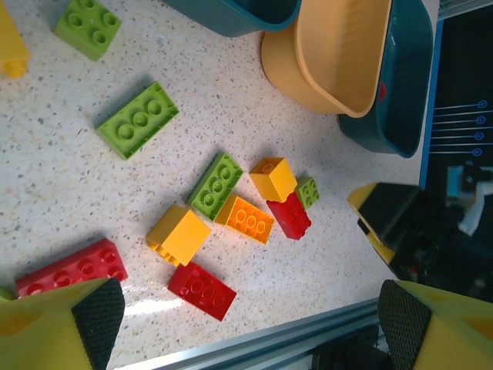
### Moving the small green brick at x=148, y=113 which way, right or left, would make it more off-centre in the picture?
left

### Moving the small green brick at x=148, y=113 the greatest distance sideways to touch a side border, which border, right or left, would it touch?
right

